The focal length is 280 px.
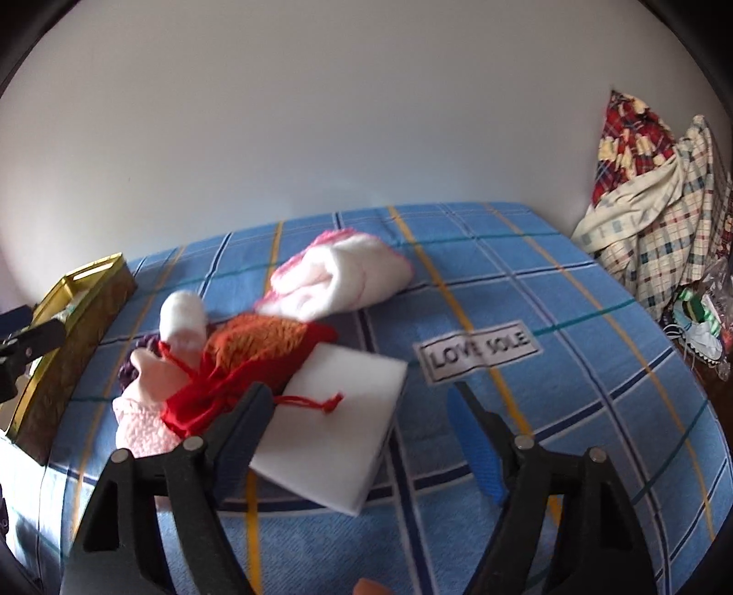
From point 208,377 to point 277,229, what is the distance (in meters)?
0.274

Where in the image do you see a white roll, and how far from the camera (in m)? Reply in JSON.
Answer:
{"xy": [183, 320], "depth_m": 0.154}

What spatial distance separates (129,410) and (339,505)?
0.131 m

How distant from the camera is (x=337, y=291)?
0.163 meters

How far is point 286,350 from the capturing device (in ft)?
0.499

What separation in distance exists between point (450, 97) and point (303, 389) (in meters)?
0.405

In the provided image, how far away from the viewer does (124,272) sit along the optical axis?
26.7cm

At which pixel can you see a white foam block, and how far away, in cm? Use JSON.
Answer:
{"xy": [339, 421], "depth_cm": 12.4}

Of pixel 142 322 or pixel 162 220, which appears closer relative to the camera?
pixel 142 322

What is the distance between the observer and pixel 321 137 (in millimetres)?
313

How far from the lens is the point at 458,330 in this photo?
0.649 ft

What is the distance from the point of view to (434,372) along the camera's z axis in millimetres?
173

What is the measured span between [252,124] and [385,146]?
181 millimetres

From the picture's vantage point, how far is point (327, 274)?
0.187 meters

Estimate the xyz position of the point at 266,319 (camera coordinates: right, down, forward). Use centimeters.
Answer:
(-5.8, 0.4, 17.2)

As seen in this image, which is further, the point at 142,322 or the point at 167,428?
the point at 142,322

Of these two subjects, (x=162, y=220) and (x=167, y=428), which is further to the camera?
(x=162, y=220)

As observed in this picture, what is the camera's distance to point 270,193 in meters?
0.351

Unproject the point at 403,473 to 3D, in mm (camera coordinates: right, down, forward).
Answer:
(23, 82, 125)
